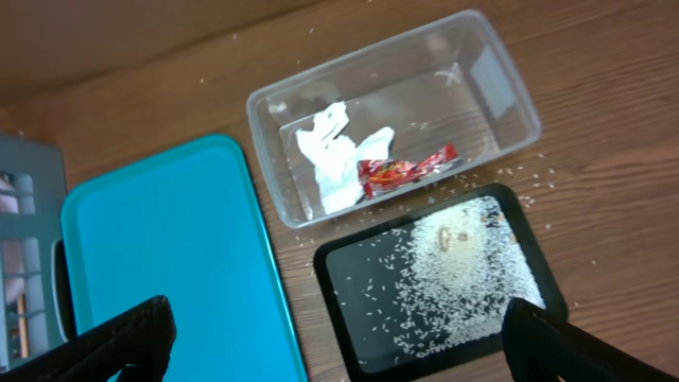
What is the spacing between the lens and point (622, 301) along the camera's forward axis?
423 millimetres

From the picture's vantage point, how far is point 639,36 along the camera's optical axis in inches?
19.10

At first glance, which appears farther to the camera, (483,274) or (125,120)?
(125,120)

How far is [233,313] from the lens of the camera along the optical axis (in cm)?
48.1

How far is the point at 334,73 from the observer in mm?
448

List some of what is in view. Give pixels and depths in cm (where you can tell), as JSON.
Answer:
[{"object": "clear tub", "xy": [488, 79]}, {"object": "red wrapper", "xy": [408, 168], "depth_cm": 46.6}, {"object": "black tray", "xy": [355, 287], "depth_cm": 46.7}]

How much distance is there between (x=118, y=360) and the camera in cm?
7.2

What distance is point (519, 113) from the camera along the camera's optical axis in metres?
0.403

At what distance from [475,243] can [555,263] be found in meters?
0.102

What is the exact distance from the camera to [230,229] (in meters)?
0.506

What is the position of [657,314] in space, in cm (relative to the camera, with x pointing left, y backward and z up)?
(-39.0, -41.5, -15.2)

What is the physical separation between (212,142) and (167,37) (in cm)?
19.5

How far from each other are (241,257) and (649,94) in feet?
2.006

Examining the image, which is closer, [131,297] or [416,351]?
[416,351]

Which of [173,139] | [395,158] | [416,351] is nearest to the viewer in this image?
[416,351]

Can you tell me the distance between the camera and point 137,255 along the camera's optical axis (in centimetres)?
51.9

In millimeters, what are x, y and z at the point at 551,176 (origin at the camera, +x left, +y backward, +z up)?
(-291, -463, 17)

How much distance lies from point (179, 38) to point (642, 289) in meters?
0.750
